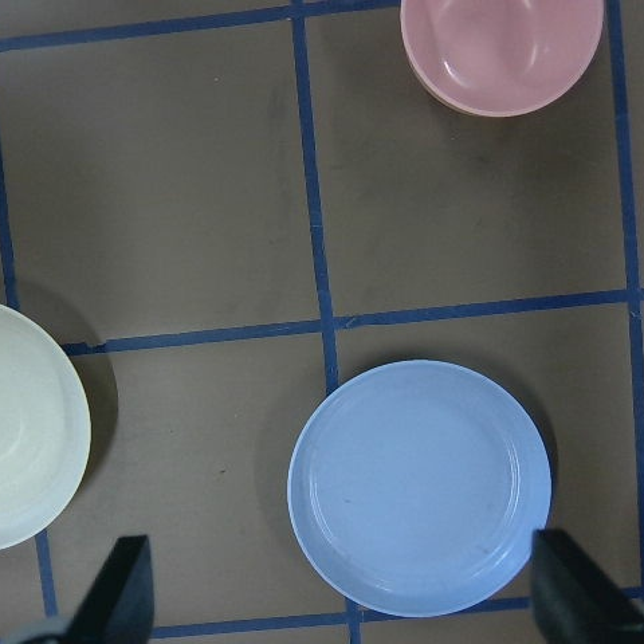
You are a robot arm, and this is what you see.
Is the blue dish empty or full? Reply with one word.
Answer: Empty
Is the blue plate at (x=417, y=486) on the left or right of the gripper as seen in the photo? Reply in plain English.
Answer: Right, I think.
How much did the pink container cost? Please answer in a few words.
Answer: Can't tell from the photo.
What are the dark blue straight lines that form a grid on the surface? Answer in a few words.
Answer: Strips of blue tape
What is the depth gap between the gripper fingertips and the blue plate at (x=417, y=486), along the approach direction only? Reply in plain English.
Answer: About 12.8 inches along the axis.
